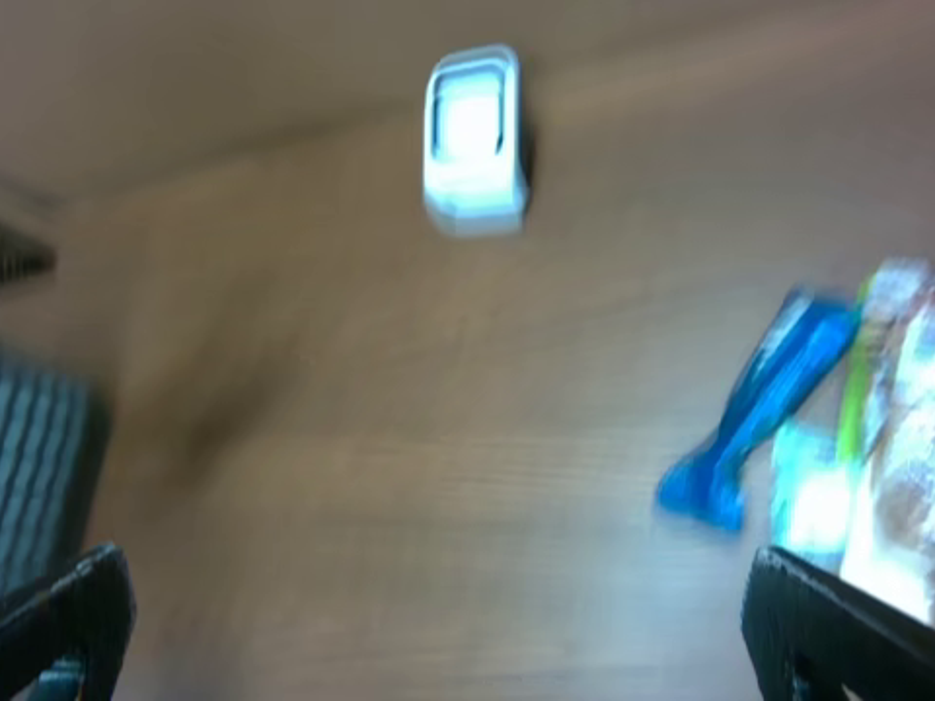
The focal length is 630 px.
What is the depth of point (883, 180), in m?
0.482
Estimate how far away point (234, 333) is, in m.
0.726
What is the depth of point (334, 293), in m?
0.682
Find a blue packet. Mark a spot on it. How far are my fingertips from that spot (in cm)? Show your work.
Where the fingertips would meet: pixel (433, 579), depth ≈ 9.5 cm
Blue packet: pixel (805, 341), depth ≈ 43.3 cm
Forward = object depth - fingertip depth = 43.3 - 9.5 = 33.8 cm
Right of the fingertips ≈ 25.6 cm
Down from the fingertips ≈ -3.9 cm
Total distance = √(forward² + right² + down²) = √(33.8² + 25.6² + (-3.9)²) = 42.6 cm
